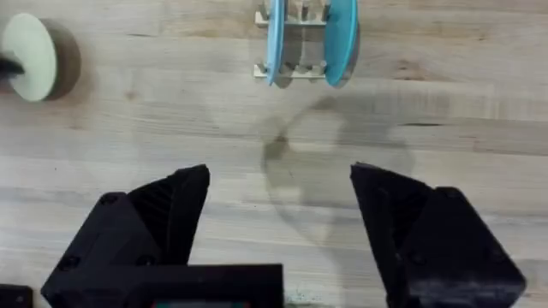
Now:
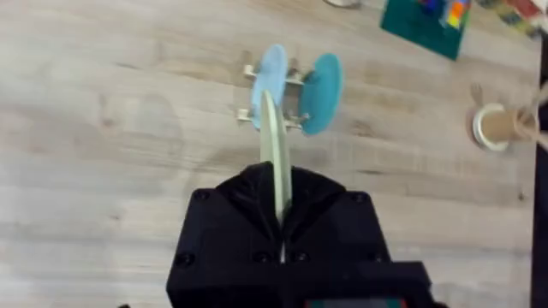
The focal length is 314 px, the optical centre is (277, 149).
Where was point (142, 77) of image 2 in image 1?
[154, 44]
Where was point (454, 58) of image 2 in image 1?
out of view
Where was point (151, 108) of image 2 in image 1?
[167, 75]
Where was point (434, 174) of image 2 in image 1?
[518, 121]
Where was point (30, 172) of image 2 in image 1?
[74, 148]
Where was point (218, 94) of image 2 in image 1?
[232, 51]
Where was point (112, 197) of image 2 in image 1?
[143, 167]
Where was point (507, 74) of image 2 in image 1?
out of view
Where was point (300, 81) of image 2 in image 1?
[322, 21]
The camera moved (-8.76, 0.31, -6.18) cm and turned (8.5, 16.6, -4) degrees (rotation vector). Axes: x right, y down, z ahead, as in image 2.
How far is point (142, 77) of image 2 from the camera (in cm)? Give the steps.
Same point in image 1: (154, 44)
Lens distortion: small
Without the rotation = (154, 44) rotated by (-8.5, -16.6, 4) degrees = (48, 68)
Parallax in x = 48 - 142 = -94 px
Pixels from centre = 48 - 277 = -229 px
Depth = (focal length * move right - pixels from centre * move ahead) / parallax = (314 * (-8.76) - (-229) * (-6.18)) / (-94) = (-2750.64 - 1415.22) / (-94) = -4165.86 / (-94) = 44.3 cm
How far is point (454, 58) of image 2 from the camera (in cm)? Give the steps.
Same point in image 1: out of view, so can't triangulate
Depth: about 56.9 cm
